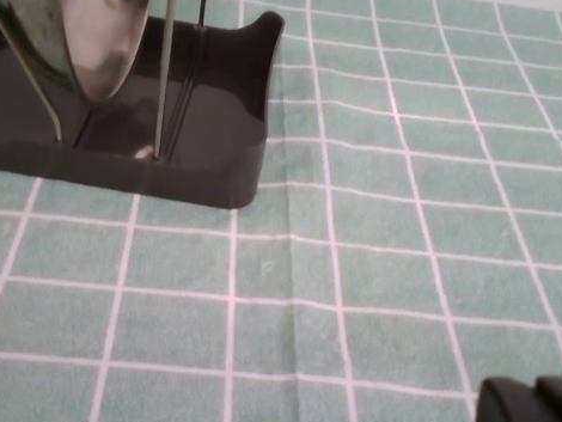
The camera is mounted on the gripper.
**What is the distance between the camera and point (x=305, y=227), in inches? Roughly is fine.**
Roughly 14 in.

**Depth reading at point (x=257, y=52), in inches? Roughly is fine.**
Roughly 18 in.

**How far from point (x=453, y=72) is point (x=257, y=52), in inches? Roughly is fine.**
Roughly 5 in.

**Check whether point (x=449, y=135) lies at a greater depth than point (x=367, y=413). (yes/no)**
Yes.

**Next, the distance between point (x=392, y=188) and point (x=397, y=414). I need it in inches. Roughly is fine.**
Roughly 6 in.

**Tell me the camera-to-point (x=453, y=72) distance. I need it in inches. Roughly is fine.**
Roughly 20 in.

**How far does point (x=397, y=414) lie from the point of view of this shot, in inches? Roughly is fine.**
Roughly 11 in.

